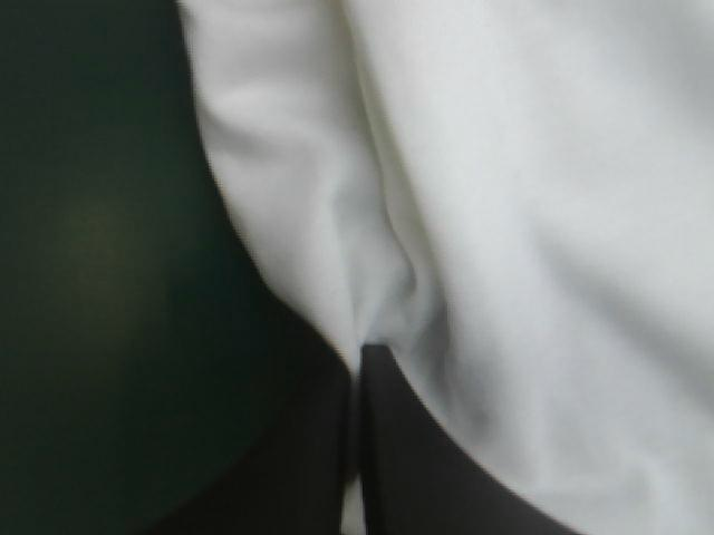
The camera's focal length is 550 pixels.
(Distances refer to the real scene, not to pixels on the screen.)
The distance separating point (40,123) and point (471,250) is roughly 9.9 cm.
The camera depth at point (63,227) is 13.0 cm.
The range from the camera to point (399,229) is 12.1 cm.
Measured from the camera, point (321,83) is 11.7 cm away.
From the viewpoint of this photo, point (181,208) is 12.9 cm away.
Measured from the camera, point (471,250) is 11.7 cm away.
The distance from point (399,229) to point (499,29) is 4.6 cm.
